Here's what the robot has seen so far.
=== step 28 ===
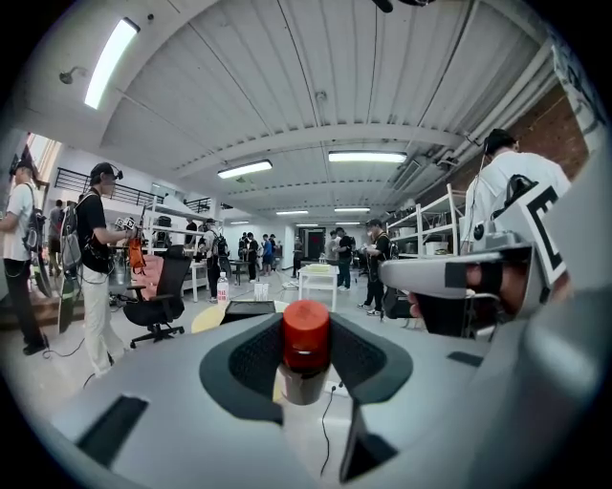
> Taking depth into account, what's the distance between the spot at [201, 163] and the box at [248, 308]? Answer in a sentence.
Measured in 3D, the distance from the spot at [201, 163] to the box at [248, 308] is 10.3 ft.
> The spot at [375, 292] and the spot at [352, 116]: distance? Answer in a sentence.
The real-world distance between the spot at [375, 292] and the spot at [352, 116] is approximately 9.0 ft.
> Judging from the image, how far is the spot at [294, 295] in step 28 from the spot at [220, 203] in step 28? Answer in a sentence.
The spot at [294, 295] in step 28 and the spot at [220, 203] in step 28 are 11.7 ft apart.
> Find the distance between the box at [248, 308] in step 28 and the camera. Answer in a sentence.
The box at [248, 308] in step 28 appears at a camera distance of 2.2 ft.
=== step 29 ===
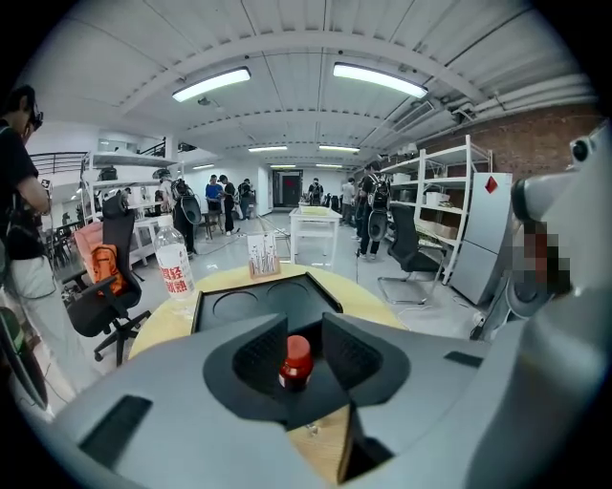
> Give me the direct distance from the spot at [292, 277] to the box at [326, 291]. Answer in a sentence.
The spot at [292, 277] and the box at [326, 291] sit about 0.3 ft from each other.
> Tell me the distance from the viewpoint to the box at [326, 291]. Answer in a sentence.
The depth of the box at [326, 291] is 0.9 ft.
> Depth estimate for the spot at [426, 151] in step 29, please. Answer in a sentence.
Relative to the camera, the spot at [426, 151] in step 29 sits at a depth of 7.4 ft.
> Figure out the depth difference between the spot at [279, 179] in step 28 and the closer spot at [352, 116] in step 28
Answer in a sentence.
Behind the spot at [352, 116] in step 28, at a greater camera distance, sits the spot at [279, 179] in step 28, by 6.5 ft.
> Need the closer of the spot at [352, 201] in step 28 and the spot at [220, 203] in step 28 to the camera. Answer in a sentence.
Of the spot at [220, 203] in step 28 and the spot at [352, 201] in step 28, the one nearer the lens is the spot at [220, 203] in step 28.
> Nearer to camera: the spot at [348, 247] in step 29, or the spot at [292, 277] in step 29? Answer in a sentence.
Between the spot at [348, 247] in step 29 and the spot at [292, 277] in step 29, the lens is nearest to the spot at [292, 277] in step 29.
